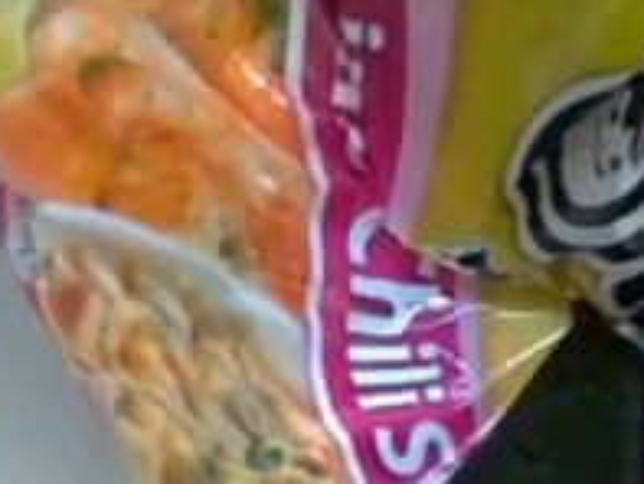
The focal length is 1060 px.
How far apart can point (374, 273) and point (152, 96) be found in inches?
1.15

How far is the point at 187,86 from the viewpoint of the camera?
4.43 inches

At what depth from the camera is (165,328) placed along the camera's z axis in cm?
12.1

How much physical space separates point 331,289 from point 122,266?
25 mm

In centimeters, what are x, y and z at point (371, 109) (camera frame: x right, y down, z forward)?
(0.5, -1.3, 10.8)

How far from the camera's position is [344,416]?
4.31 inches

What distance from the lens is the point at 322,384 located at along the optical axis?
4.33 inches

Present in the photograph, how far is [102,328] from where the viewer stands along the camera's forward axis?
127 mm

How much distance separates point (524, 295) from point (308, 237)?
22 mm

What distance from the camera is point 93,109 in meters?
0.118

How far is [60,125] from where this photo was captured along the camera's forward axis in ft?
0.394

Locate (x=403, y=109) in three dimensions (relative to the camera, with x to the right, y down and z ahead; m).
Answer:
(0.008, -0.013, 0.107)

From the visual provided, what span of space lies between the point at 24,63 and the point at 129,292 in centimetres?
2.7

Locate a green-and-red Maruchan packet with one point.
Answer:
(465,184)

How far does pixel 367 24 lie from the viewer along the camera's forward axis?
0.358 ft
